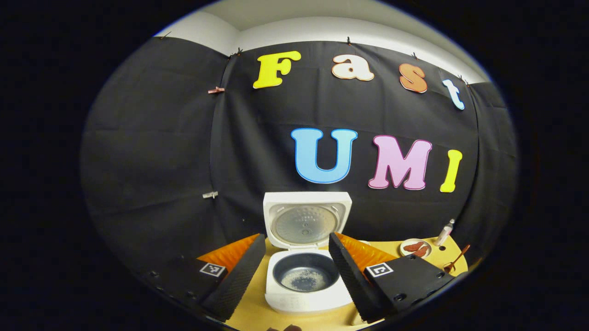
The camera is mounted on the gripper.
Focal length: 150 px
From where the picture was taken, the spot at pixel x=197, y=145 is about 67 centimeters away.
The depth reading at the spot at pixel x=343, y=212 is 38 centimeters.
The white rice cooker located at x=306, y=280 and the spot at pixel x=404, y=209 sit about 65 centimeters from each other.
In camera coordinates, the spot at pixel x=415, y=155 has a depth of 56 centimeters.
